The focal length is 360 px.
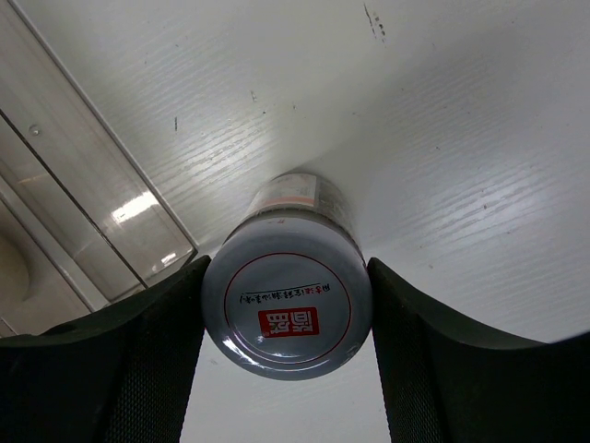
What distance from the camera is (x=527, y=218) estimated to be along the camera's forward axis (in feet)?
0.67

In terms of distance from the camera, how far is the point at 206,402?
0.26 m

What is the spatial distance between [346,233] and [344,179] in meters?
0.07

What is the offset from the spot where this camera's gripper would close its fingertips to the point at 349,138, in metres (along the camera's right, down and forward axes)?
(0.031, -0.063, 0.049)

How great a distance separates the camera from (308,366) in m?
0.13

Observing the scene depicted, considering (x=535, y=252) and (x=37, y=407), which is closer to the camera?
(x=37, y=407)

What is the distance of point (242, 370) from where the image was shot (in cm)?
25.1

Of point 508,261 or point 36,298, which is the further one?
point 36,298

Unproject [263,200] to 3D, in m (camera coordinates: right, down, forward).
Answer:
(-0.017, -0.008, 0.159)

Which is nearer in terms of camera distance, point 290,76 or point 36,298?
point 290,76

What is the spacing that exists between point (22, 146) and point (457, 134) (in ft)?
0.82

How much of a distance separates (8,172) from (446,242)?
266mm

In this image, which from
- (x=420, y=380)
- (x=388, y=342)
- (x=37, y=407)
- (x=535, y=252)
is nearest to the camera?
(x=37, y=407)

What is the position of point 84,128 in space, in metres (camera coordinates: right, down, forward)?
(-0.126, -0.052, 0.205)

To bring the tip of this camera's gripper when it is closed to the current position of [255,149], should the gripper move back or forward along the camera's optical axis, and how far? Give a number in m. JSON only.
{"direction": "forward", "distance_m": 0.054}

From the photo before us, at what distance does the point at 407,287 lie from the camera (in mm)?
110

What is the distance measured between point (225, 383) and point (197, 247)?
10.4cm

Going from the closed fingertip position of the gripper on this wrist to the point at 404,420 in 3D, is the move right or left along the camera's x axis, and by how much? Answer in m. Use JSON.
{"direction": "right", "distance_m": 0.032}

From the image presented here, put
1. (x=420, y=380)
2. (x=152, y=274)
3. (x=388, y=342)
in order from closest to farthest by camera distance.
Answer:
(x=420, y=380), (x=388, y=342), (x=152, y=274)

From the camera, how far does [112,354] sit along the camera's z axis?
74 mm

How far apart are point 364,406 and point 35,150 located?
0.881ft

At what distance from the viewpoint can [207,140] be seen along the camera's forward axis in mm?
203

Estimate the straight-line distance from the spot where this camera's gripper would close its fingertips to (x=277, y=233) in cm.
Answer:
3.4

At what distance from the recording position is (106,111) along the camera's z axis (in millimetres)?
202

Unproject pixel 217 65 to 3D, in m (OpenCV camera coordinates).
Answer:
(-0.046, -0.081, 0.191)

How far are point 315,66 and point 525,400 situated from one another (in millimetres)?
176

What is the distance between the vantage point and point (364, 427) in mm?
259
